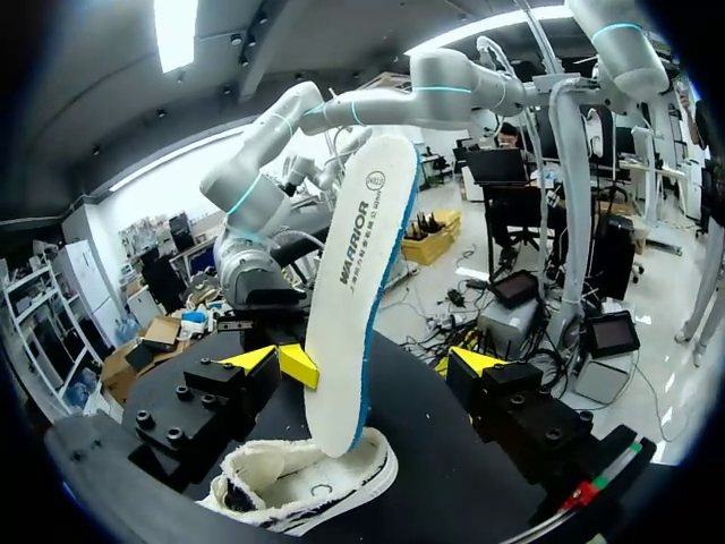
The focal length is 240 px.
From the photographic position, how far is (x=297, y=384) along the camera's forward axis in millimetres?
338

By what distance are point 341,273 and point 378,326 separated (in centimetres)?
151.9

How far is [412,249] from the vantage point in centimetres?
222.5

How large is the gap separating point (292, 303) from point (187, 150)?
15.946ft

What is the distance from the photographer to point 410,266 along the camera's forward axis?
2.122m

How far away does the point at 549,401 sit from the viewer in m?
0.050

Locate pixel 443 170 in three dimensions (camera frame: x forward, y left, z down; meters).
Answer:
(6.082, -2.201, -2.671)

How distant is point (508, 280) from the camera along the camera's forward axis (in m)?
1.038

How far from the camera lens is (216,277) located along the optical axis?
4.287ft

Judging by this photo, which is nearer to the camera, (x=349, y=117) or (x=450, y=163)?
(x=349, y=117)

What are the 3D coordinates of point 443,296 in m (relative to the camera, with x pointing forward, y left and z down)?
(1.705, -0.584, 0.225)

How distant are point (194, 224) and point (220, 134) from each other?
69.51 inches

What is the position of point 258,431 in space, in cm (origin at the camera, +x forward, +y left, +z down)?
(26.1, 15.3, 23.9)

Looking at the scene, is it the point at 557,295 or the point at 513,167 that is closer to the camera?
the point at 557,295

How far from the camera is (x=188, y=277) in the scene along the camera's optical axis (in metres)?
3.320

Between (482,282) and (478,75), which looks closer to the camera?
(478,75)

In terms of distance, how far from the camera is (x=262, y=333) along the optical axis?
0.219 m

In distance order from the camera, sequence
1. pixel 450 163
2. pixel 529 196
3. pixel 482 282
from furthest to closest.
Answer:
pixel 450 163, pixel 482 282, pixel 529 196

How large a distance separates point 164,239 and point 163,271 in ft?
4.594

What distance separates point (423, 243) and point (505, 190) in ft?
3.209

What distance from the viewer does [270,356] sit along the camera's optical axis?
10.0 centimetres

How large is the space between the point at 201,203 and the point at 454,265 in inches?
168.39

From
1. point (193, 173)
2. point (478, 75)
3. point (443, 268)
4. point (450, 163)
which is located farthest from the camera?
point (450, 163)
